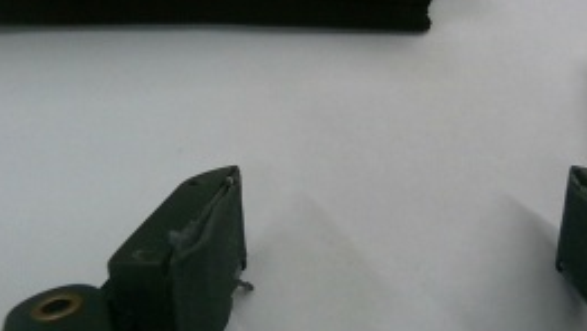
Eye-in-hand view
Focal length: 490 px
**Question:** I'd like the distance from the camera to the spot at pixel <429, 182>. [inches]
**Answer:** 4.5

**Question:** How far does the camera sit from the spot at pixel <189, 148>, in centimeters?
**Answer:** 12.8

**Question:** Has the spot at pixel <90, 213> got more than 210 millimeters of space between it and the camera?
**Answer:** no

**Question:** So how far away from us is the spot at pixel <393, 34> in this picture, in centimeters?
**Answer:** 13.9

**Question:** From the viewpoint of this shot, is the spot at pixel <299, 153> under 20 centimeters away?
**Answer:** yes

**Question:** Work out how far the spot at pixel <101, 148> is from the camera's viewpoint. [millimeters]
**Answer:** 131

